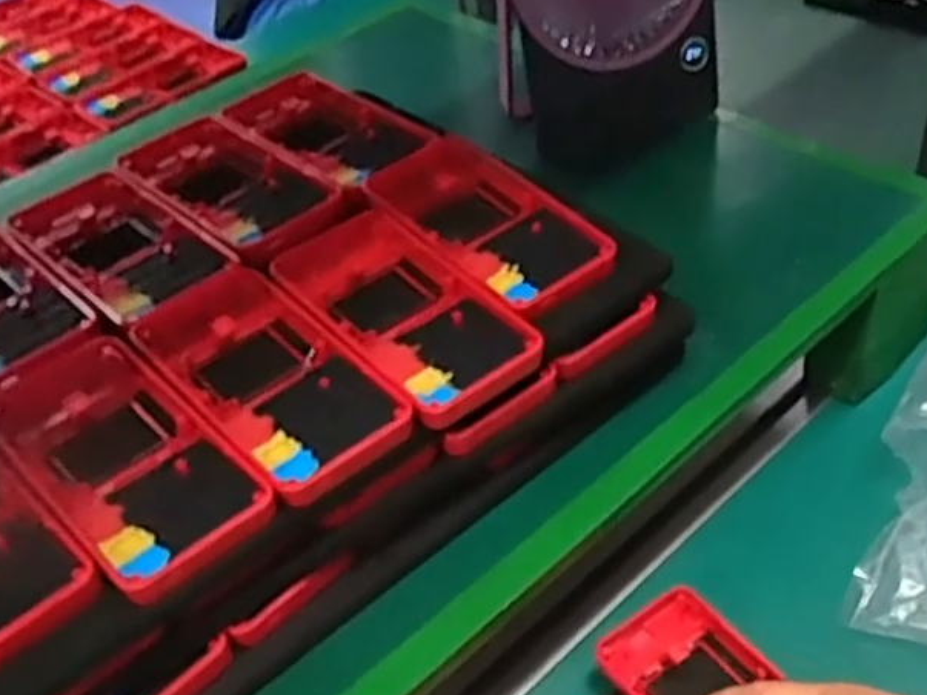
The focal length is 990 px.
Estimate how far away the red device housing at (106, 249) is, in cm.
46.9
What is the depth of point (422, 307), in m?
0.42
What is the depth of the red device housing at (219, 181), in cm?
49.9
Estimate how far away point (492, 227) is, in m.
0.45
